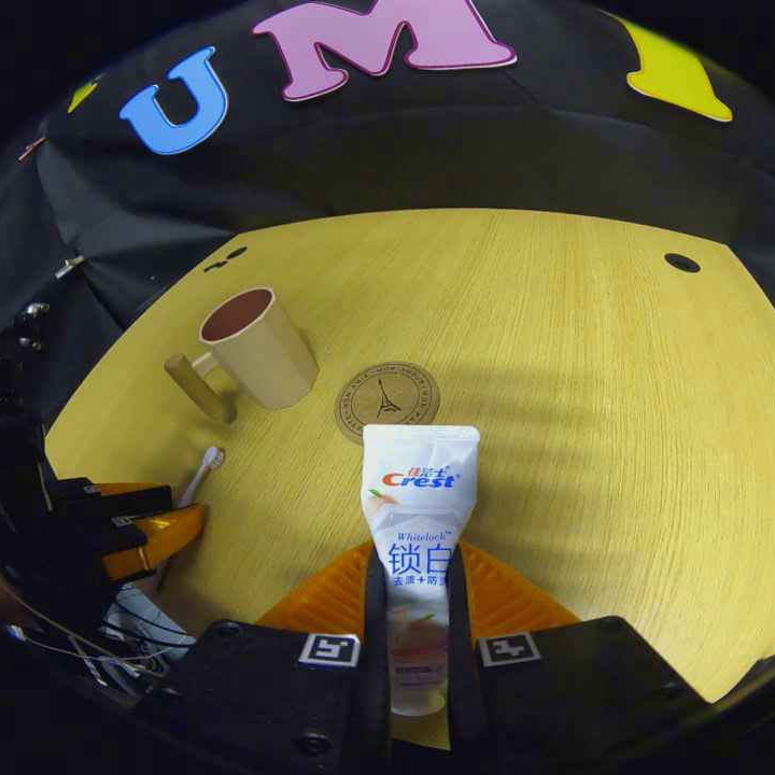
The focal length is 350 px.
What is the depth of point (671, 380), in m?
0.233
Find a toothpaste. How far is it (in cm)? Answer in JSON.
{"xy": [418, 493], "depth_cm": 13.4}
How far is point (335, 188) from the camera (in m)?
0.554
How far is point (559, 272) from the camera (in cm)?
35.3
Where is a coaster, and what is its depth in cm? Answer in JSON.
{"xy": [390, 396], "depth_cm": 28.2}
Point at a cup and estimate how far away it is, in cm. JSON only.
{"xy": [255, 346], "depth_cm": 24.6}
